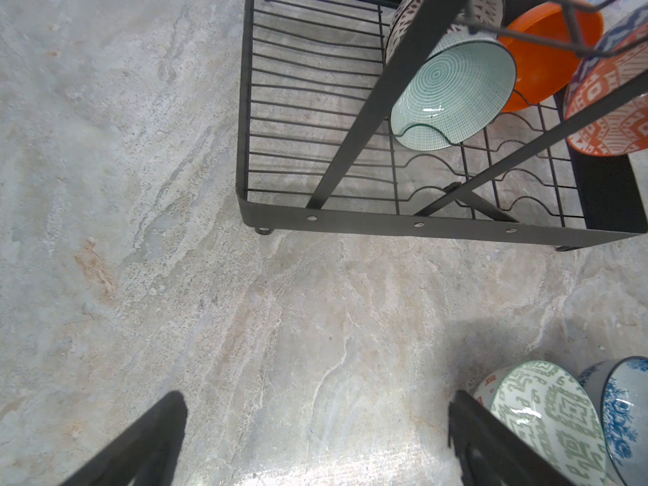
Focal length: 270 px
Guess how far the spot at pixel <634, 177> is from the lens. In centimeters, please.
The camera is 29.6 centimeters from the spot at pixel <634, 177>.
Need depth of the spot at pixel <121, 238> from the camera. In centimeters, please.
Maybe 23.4 centimeters.
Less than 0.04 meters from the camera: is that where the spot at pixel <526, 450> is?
No.
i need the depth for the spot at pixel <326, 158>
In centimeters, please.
The spot at pixel <326, 158> sits about 29.9 centimeters away.
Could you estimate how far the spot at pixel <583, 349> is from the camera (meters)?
0.323 meters.
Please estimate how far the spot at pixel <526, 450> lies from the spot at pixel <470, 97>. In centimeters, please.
approx 30.5 centimeters
